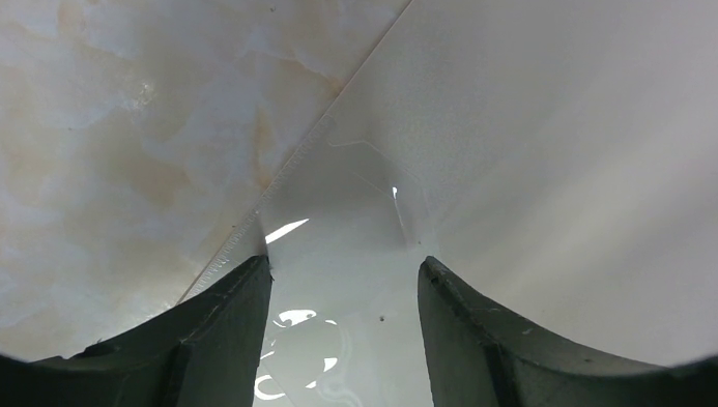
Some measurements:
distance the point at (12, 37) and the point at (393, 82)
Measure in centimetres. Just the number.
10
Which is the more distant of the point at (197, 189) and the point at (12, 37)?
point at (197, 189)
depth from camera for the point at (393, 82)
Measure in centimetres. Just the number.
13
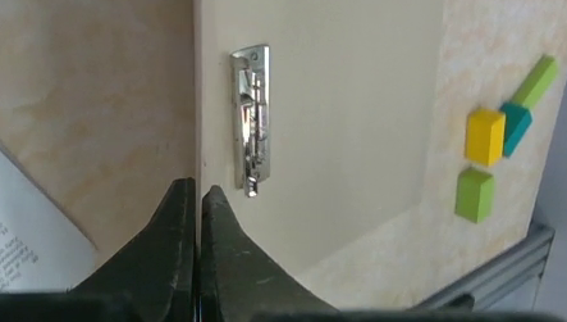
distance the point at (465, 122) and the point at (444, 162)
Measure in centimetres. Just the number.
4
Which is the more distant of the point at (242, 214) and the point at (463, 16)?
point at (463, 16)
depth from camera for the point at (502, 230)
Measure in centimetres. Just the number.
75
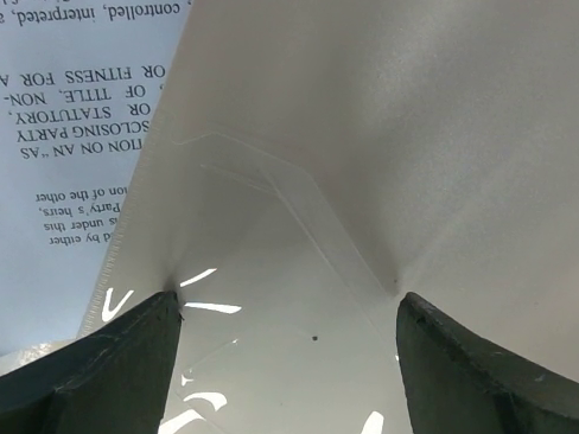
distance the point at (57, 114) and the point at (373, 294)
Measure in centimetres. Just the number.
10
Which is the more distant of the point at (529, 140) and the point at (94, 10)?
point at (529, 140)
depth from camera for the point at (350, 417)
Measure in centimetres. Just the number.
18
